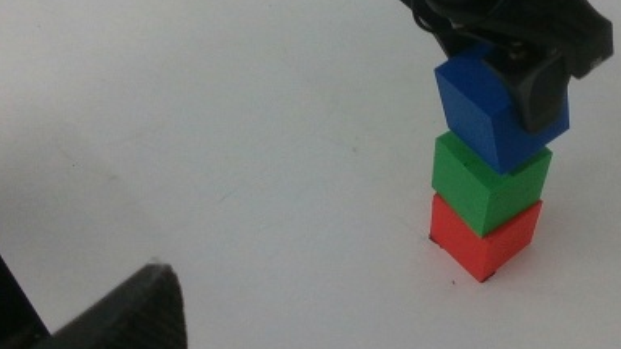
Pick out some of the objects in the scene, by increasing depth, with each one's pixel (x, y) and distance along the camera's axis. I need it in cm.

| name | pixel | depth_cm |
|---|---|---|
| green cube | [485, 199] | 41.3 |
| red cube | [481, 257] | 46.1 |

